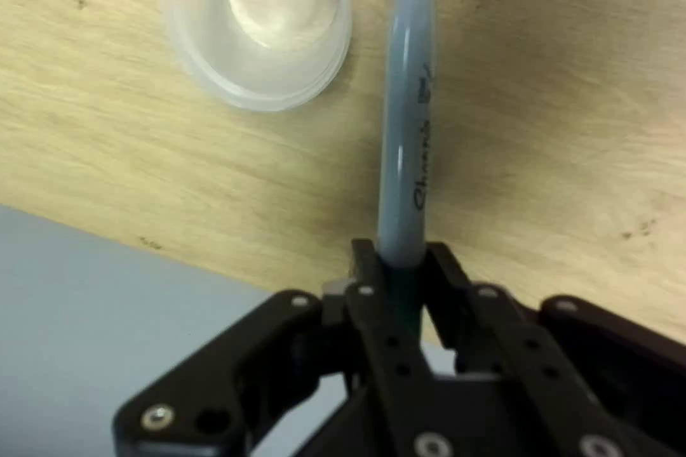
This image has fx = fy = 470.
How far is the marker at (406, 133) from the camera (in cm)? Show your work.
Real size ~ 1.4 cm
Endpoints: (383, 132), (428, 135)
Apparent size = sqrt((428 - 383)**2 + (135 - 132)**2) = 45 px
Distance = focal length * real size / apparent size = 470 * 1.4 / 45 = 14.6 cm
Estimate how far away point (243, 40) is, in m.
0.358
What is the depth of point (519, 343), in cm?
9.7
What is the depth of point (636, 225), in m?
0.396
